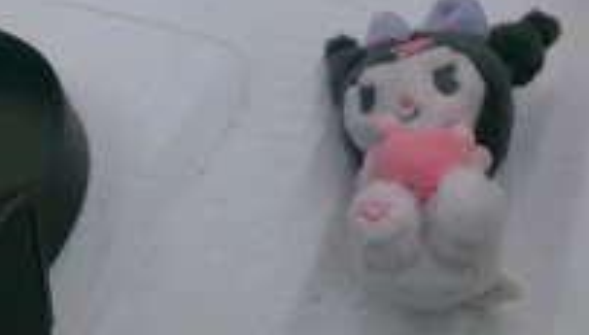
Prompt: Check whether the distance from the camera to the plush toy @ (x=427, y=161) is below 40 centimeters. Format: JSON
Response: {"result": true}

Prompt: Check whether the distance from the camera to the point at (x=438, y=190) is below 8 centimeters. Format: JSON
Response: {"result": false}

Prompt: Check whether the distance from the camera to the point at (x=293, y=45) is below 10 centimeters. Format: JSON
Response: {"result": false}

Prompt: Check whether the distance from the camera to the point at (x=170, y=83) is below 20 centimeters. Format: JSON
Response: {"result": false}

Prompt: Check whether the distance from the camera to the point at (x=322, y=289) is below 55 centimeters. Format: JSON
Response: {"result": true}

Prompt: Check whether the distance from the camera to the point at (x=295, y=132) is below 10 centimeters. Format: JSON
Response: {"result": false}

